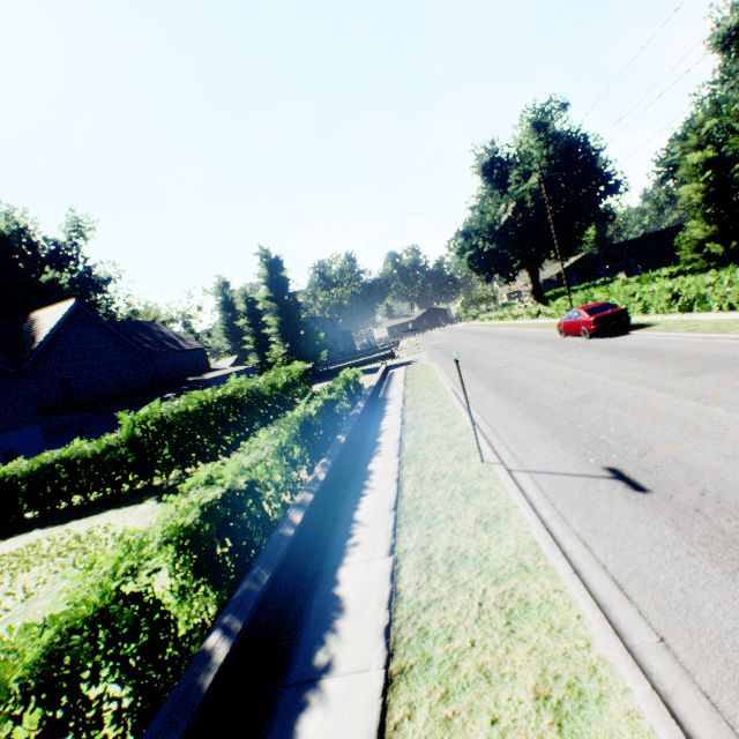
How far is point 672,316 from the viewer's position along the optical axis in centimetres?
1814

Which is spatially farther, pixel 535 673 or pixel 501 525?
pixel 501 525

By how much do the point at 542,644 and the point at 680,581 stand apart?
65.4 inches

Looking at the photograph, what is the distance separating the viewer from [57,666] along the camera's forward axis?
262 cm

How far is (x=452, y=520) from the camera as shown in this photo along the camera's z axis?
5.79 m

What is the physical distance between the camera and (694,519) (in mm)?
4523

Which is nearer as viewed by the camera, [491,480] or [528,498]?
[528,498]

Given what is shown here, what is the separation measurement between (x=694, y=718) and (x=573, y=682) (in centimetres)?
76

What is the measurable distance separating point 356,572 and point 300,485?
3624 millimetres

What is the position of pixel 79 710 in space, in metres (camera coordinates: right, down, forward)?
(-2.19, 2.57, 2.79)

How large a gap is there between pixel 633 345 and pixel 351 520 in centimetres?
1403

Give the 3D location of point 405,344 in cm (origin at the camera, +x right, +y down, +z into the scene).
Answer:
(625, -427, 6353)

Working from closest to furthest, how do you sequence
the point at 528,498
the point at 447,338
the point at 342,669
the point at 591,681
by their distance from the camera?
the point at 591,681
the point at 342,669
the point at 528,498
the point at 447,338

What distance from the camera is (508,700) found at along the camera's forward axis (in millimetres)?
2975

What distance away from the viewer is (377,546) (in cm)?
565

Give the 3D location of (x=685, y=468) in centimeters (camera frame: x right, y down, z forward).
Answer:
(479, 150, 561)

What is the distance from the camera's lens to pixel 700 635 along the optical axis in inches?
125

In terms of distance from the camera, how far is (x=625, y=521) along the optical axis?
4832 mm

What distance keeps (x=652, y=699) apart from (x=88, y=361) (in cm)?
3247

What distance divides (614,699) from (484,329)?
47.5 metres

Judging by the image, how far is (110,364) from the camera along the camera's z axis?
28.1m

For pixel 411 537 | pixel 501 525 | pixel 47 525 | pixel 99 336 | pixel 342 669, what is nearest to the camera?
pixel 342 669
